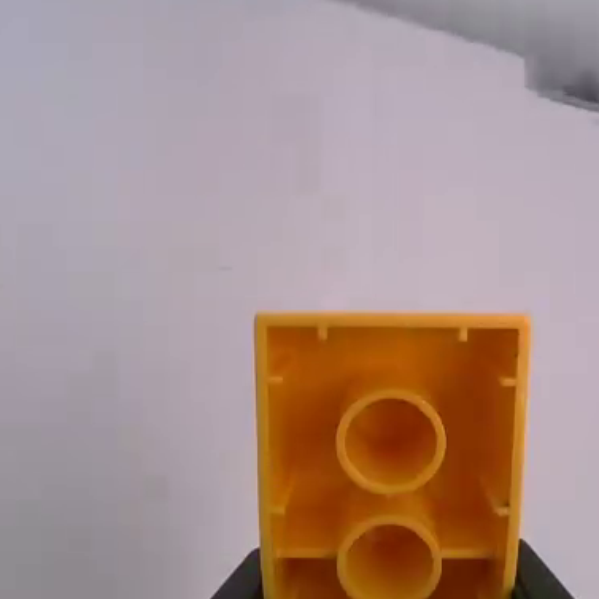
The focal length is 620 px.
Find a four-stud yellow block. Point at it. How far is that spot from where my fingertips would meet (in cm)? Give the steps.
Where the fingertips would meet: pixel (388, 579), depth ~ 9.5 cm
Four-stud yellow block: pixel (391, 412), depth ~ 7.8 cm
Forward = object depth - fingertip depth = 7.8 - 9.5 = -1.7 cm
Right of the fingertips ~ 0.0 cm
Down from the fingertips ~ -2.7 cm
Total distance = sqrt(forward**2 + right**2 + down**2) = sqrt((-1.7)**2 + 0.0**2 + (-2.7)**2) = 3.2 cm
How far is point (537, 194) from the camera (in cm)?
36.1
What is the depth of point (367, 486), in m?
0.071
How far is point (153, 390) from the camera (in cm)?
24.6
